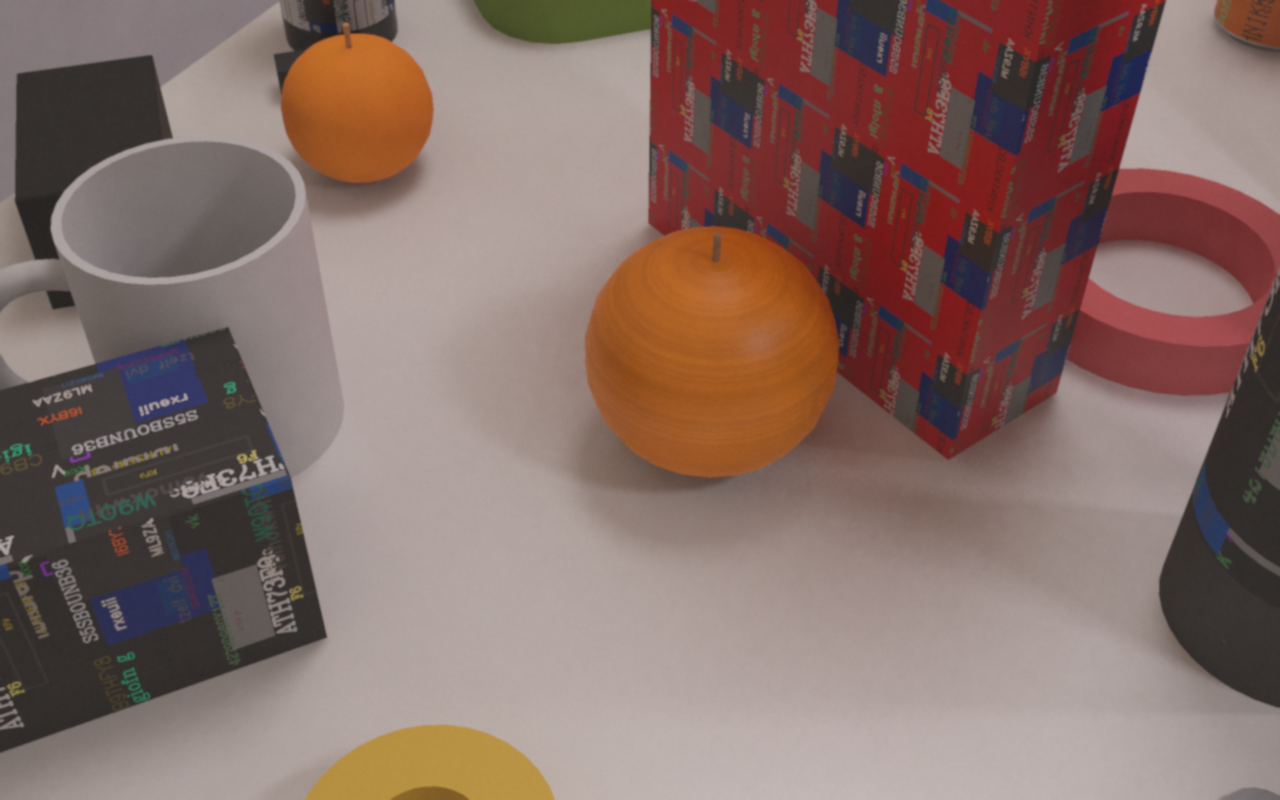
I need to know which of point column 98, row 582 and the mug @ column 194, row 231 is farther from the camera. mug @ column 194, row 231
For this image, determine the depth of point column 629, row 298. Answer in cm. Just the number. 46.5
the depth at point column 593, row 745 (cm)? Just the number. 42.7
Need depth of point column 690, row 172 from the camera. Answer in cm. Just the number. 56.4
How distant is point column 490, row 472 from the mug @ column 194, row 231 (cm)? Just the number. 13.2
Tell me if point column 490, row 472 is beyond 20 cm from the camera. yep
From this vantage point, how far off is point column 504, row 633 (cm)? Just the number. 45.6
